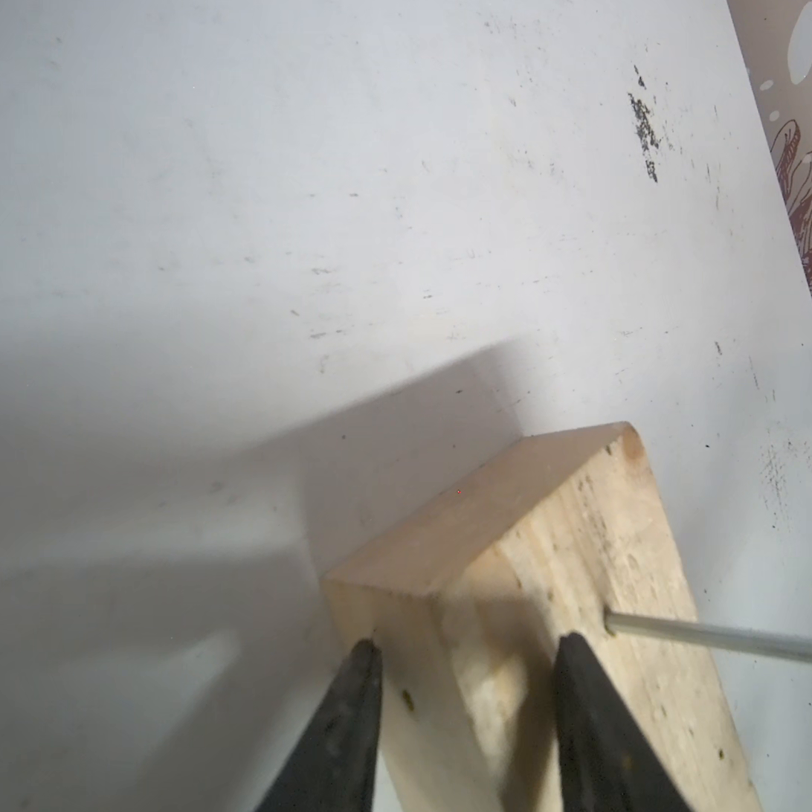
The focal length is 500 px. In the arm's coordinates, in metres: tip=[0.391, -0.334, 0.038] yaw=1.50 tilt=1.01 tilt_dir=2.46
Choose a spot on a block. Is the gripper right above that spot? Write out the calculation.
Block: pixel (525, 596)
Spot straight below the gripper: (464, 658)
Gap right in the image ≈ 0.002 m
Gap up in the image ≈ 0.011 m
Image right, in the arm's axes = (cos(yaw), sin(yaw)) = (cos(1.50), sin(1.50)) = (0.071, 0.997)
Image up, in the arm's axes = (-sin(yaw), cos(yaw)) = (-0.997, 0.071)
Move = gap right × image right + gap up × image up = 0.002 × (0.071, 0.997) + 0.011 × (-0.997, 0.071) = (-0.011, 0.003) m
New position = tip + move = (0.391, -0.334) + (-0.011, 0.003) = (0.380, -0.331) m
Distance to move = √((-0.011)² + 0.003²) = 0.011 m
Lined up (within 0.02 m)? 0.011 < 0.02, so yes
